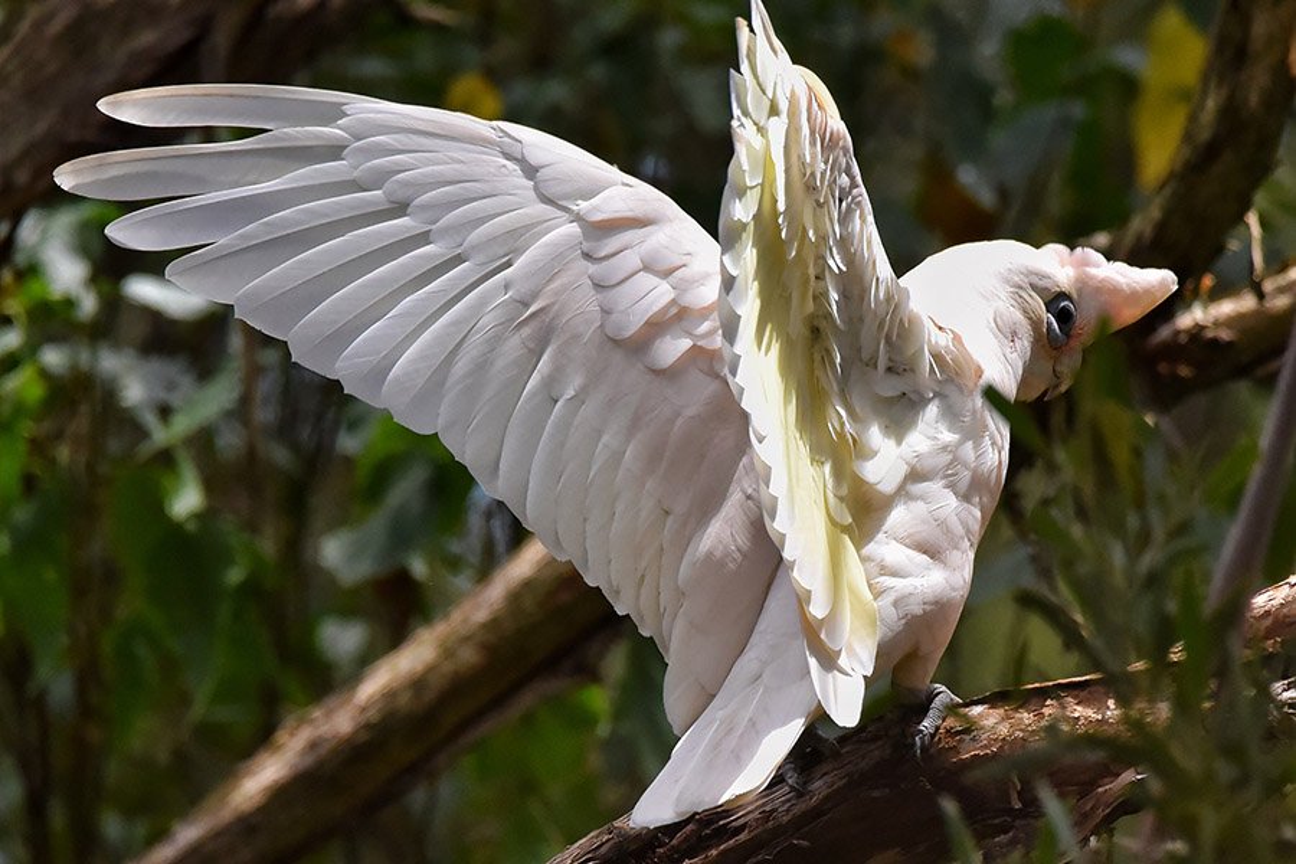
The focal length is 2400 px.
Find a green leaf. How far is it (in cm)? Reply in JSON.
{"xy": [383, 532], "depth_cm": 119.6}
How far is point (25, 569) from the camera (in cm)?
115.3
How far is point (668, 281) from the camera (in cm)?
77.8
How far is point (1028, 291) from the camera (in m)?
0.837
